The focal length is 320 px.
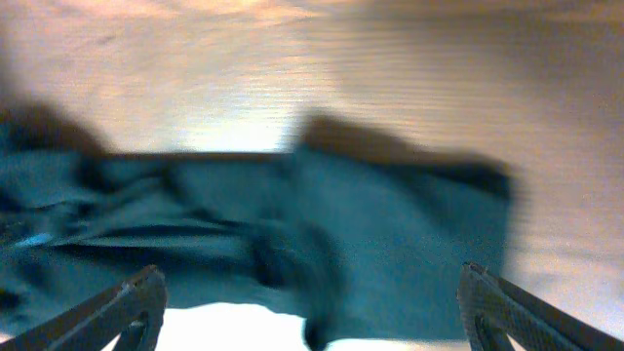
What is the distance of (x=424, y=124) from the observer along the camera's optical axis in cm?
22.4

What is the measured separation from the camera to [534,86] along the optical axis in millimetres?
213

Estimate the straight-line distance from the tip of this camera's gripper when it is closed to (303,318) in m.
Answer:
0.183

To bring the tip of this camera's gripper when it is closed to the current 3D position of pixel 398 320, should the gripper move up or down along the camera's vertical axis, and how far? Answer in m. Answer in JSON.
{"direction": "down", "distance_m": 0.079}

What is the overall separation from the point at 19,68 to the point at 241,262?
22.7 centimetres

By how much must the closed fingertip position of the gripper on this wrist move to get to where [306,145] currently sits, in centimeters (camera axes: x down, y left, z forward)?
(-5.6, 0.2, 14.0)

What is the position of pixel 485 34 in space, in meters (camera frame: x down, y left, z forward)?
(-0.093, -0.117, 0.209)

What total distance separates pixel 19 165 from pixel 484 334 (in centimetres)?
31.7

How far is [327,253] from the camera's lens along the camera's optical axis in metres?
0.240

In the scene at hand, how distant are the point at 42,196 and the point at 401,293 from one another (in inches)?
11.34

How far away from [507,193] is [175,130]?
0.826ft

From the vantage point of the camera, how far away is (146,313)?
0.084 meters

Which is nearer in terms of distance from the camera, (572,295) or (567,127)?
(567,127)

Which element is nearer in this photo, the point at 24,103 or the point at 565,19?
the point at 565,19

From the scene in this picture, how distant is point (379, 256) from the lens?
23.4cm

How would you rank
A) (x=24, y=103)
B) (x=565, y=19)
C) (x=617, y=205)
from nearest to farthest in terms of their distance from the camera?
1. (x=565, y=19)
2. (x=617, y=205)
3. (x=24, y=103)

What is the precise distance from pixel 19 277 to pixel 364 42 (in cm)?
32.2

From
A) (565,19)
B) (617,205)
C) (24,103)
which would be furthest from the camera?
(24,103)

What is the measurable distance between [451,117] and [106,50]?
0.839 feet

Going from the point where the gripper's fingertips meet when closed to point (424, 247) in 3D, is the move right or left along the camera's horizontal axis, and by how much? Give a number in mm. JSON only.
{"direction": "right", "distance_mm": 85}

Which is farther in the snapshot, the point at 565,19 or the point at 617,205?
the point at 617,205

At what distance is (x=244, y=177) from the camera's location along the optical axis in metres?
0.240

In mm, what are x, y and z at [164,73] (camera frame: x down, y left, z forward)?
(-74, 107, 232)

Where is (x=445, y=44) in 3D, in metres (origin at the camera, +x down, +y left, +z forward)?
(-0.088, -0.092, 0.212)

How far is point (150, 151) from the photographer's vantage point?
0.246 metres

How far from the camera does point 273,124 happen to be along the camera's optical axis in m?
0.234

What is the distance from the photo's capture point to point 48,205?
0.815 feet
